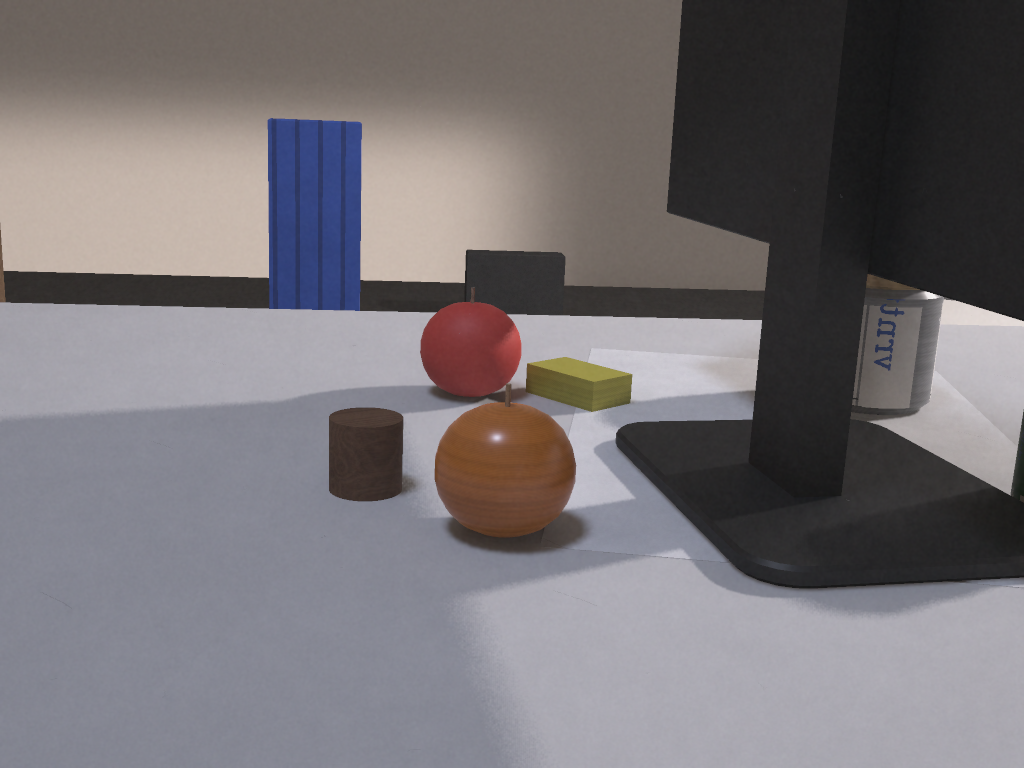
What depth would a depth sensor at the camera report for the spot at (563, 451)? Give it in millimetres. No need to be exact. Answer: 497 millimetres, roughly.
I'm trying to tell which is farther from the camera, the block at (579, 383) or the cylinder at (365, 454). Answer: The block, it's more distant.
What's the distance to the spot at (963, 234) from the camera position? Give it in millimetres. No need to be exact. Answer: It's roughly 460 millimetres from the lens.
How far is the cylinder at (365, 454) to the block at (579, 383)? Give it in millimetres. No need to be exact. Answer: Approximately 221 millimetres.
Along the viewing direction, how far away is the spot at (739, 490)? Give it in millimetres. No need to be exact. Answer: Maybe 558 millimetres.
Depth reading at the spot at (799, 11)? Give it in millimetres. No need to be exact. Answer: About 541 millimetres from the camera.
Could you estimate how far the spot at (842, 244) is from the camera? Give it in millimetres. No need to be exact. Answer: Close to 524 millimetres.
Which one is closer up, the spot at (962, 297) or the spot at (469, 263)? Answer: The spot at (962, 297) is closer.
